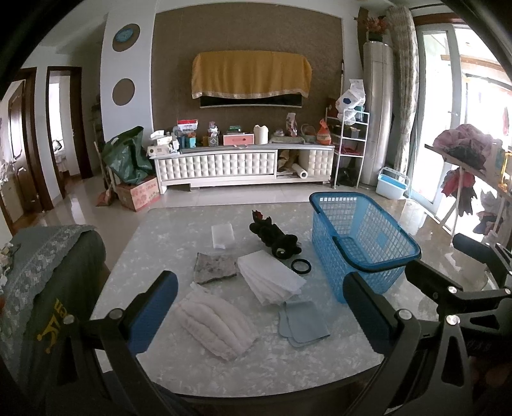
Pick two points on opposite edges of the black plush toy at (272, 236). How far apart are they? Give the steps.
Actual size ≈ 12.4 cm
Edge pixels: (252, 222), (296, 254)
Apparent size = √((296 − 252)² + (254 − 222)²) = 54 px
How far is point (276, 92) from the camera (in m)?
1.585
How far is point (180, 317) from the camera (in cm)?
29.3
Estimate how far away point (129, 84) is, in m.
1.344
